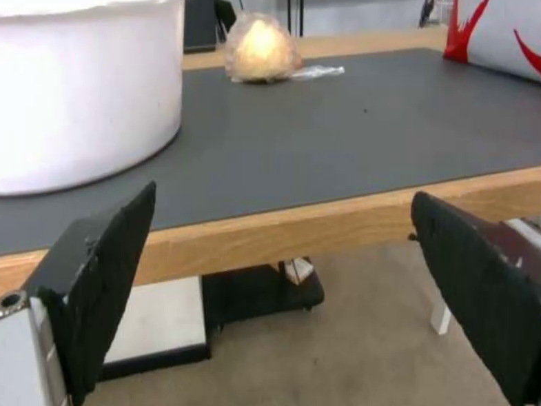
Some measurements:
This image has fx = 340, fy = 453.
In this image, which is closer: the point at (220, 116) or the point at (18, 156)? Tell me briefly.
The point at (18, 156), by the look of it.
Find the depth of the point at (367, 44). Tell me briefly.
Close to 0.69 metres.
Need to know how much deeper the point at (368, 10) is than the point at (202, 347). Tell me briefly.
2.00 metres more distance.
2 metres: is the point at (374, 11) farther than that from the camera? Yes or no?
yes
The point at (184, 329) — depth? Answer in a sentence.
I'd estimate 1.09 metres.
